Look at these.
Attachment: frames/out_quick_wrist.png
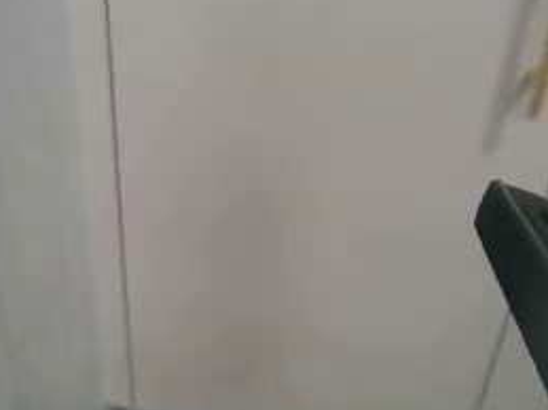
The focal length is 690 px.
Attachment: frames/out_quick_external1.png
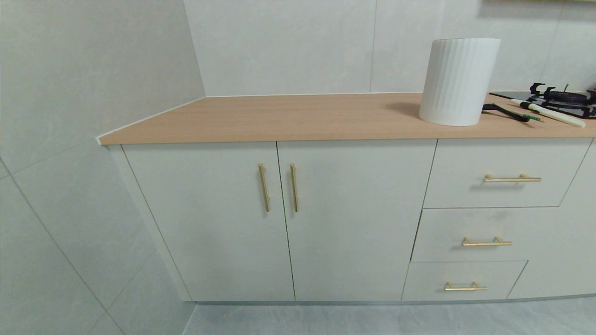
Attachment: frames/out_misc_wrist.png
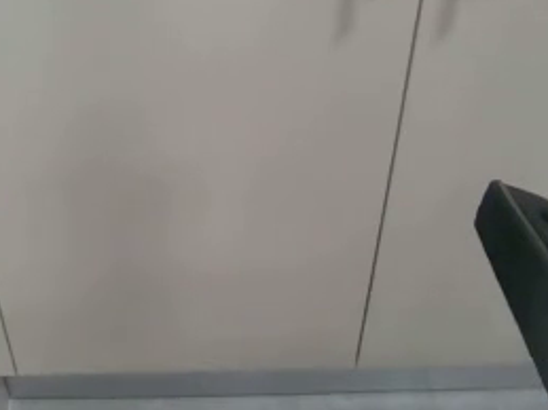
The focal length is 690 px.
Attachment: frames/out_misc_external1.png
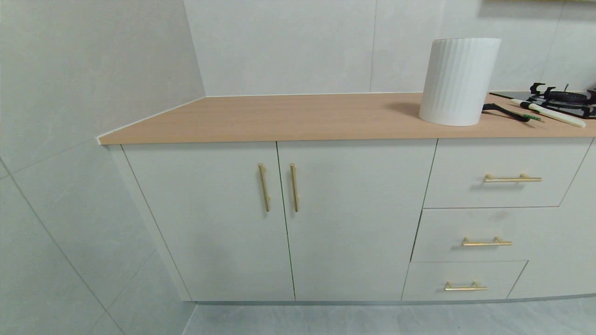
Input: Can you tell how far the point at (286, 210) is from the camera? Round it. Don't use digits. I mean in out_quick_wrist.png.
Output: Sixty-eight centimetres
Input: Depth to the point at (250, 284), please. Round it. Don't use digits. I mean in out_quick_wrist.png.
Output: Seventy-three centimetres
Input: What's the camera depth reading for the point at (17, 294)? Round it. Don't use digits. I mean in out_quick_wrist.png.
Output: Fifty-four centimetres
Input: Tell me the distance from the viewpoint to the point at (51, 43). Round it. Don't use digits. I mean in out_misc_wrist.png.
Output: Fifty-five centimetres
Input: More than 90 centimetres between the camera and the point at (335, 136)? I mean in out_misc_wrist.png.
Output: Nope
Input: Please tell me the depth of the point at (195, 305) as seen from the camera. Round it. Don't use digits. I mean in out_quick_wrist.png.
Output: Seventy-four centimetres
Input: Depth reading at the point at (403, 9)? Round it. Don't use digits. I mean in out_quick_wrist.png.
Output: Fifty-eight centimetres
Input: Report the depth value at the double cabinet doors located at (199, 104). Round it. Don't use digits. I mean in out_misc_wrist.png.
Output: Sixty centimetres
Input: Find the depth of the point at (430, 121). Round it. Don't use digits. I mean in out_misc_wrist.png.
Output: Sixty-four centimetres
